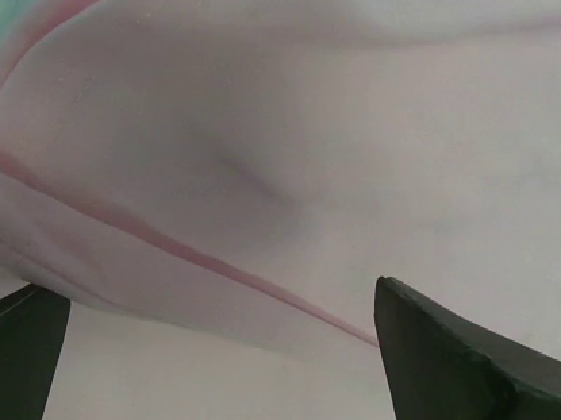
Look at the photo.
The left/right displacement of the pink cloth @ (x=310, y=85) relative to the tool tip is 2.7 cm to the right.
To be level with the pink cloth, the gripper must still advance 5.1 cm.
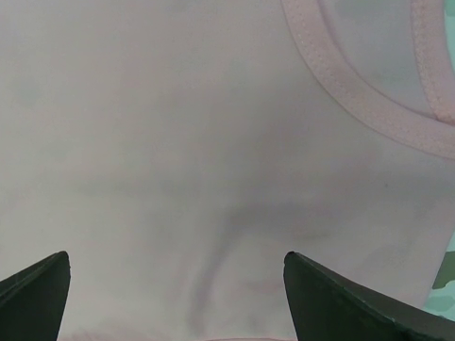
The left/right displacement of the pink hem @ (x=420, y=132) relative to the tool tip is 11.4 cm to the right.
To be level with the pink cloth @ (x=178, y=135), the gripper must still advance 8.4 cm.
